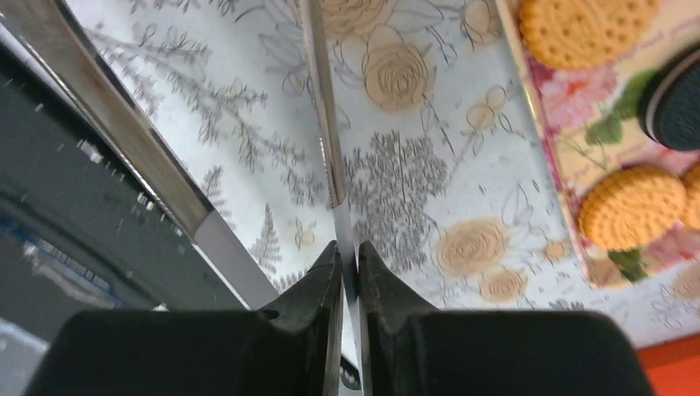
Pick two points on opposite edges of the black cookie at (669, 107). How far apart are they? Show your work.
Actual span ≈ 3.6 cm
Endpoints: (669, 63), (669, 148)
Apparent span = 148 - 63 = 85 px
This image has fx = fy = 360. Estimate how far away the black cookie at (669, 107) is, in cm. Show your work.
Distance from the camera = focal length × actual span / apparent span = 360 × 3.6 / 85 = 15.2 cm
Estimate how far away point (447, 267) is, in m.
0.207
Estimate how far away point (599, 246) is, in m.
0.202
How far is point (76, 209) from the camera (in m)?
0.164
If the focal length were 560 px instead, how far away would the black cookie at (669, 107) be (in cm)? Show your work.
Distance from the camera = focal length × actual span / apparent span = 560 × 3.6 / 85 = 23.7 cm
